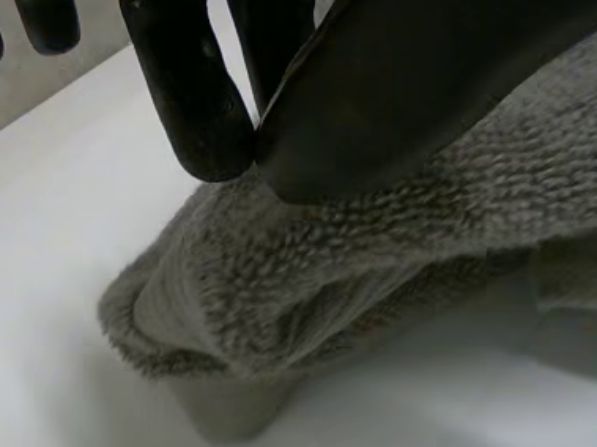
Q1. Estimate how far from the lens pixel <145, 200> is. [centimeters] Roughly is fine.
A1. Approximately 39cm.

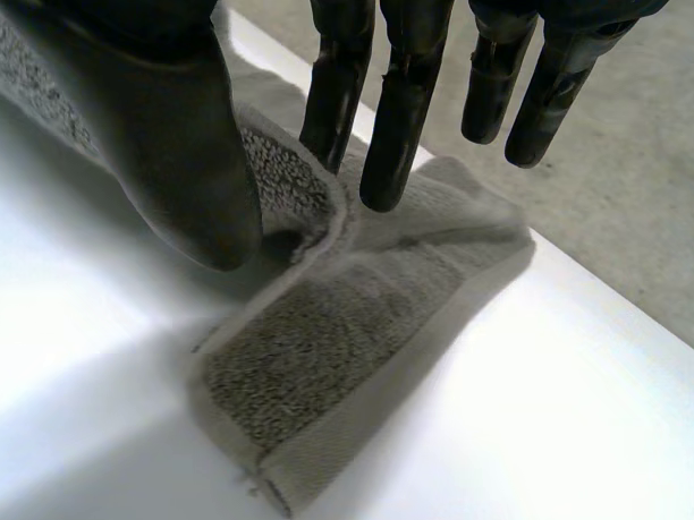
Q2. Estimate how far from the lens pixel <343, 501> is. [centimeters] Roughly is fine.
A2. Approximately 23cm.

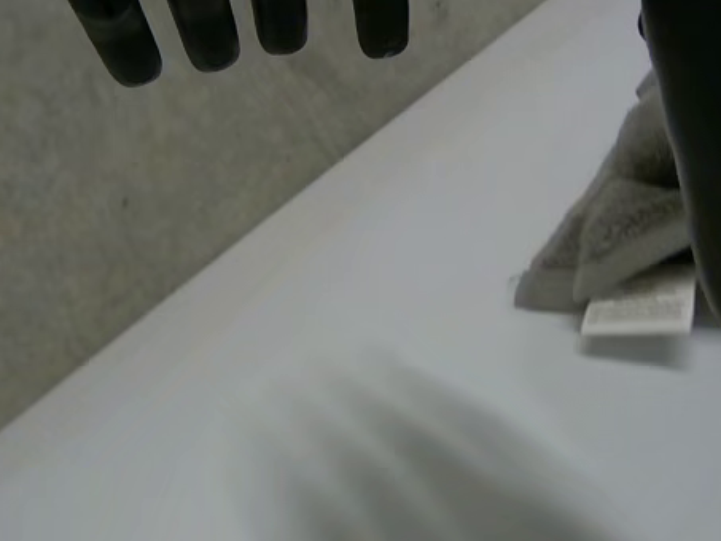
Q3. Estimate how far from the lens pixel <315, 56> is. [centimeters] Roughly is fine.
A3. Approximately 67cm.

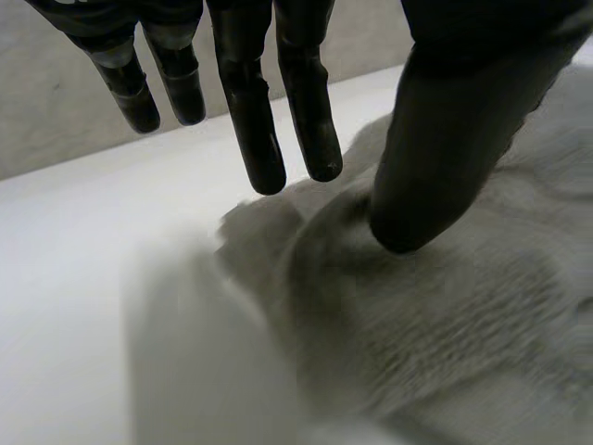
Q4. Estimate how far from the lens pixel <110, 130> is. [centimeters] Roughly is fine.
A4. Approximately 56cm.

